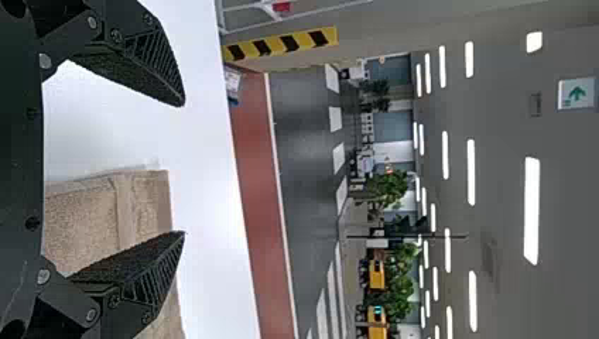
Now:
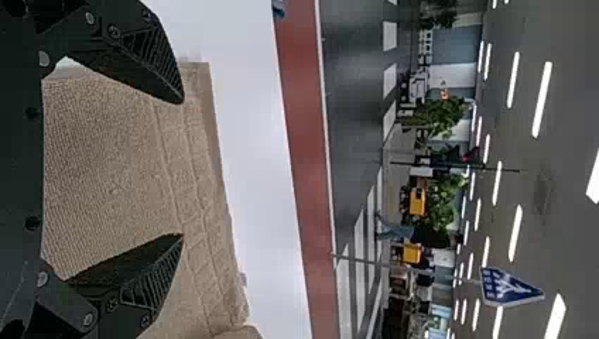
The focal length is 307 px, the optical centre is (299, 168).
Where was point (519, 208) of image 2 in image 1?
[472, 273]
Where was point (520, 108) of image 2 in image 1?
[455, 178]
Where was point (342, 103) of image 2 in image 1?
[296, 181]
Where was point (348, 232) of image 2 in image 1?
[310, 315]
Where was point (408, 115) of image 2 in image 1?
[359, 189]
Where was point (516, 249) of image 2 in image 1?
[477, 318]
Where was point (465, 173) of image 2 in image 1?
[417, 241]
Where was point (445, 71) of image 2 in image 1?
[387, 148]
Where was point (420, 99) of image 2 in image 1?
[368, 174]
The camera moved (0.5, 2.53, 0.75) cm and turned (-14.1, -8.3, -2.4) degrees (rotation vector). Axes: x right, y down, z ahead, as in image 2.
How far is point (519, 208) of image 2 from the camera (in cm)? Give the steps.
In image 1: (472, 273)
Lens distortion: small
Corrected for the turn = (472, 273) rotated by (14.1, 8.3, 2.4) degrees = (521, 208)
Parallax in x = 521 - 519 = 2 px, too small to triangulate
Estimated depth ≈ 591.4 cm
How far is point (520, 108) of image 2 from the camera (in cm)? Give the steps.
In image 1: (455, 178)
Lens distortion: small
Corrected for the turn = (455, 178) rotated by (14.1, 8.3, 2.4) degrees = (521, 107)
Parallax in x = 521 - 520 = 1 px, too small to triangulate
Estimated depth ≈ 632.5 cm
